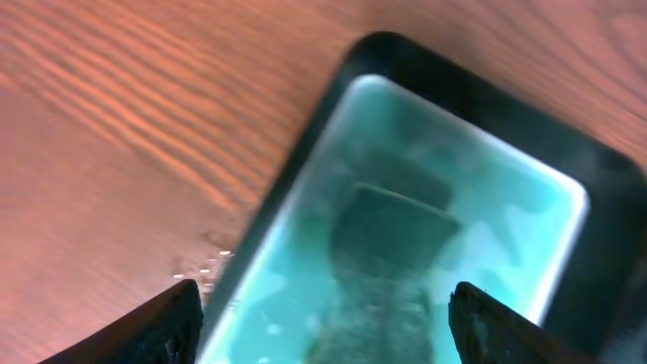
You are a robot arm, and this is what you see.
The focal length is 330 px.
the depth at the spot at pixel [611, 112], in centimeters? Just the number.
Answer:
22.5
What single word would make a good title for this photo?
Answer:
Tray
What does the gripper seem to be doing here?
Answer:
It seems to be reaching toward a dark item, perhaps to pick it up or set it down.
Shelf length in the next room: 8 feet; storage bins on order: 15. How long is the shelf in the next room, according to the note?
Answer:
8 feet
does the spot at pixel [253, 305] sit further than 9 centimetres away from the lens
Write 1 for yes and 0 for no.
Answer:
1
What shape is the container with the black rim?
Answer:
It looks rectangular with slightly rounded corners.
